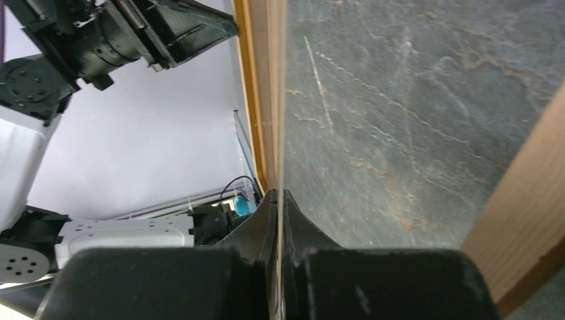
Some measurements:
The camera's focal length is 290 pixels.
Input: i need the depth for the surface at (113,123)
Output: Approximately 64.2 centimetres.
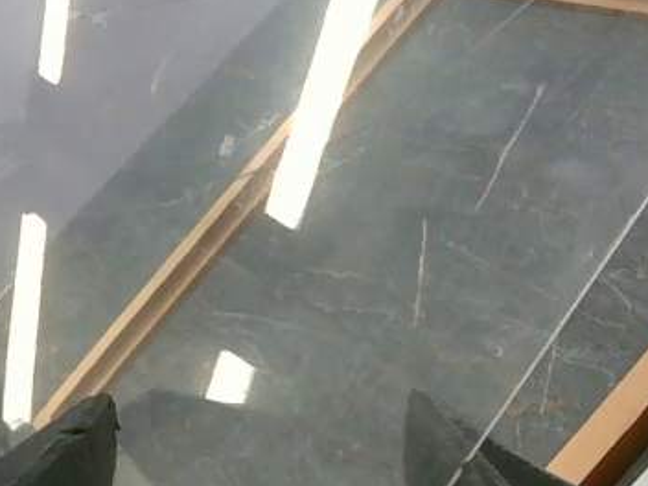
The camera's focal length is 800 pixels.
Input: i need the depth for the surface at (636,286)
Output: Approximately 35.1 centimetres.
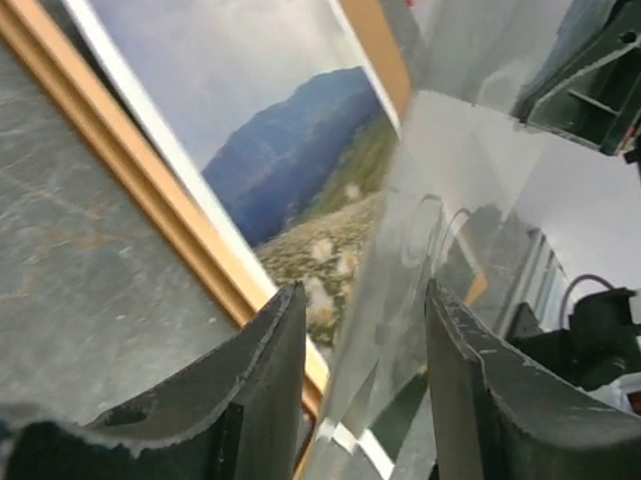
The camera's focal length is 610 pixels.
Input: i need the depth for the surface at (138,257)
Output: Approximately 36.1 centimetres.
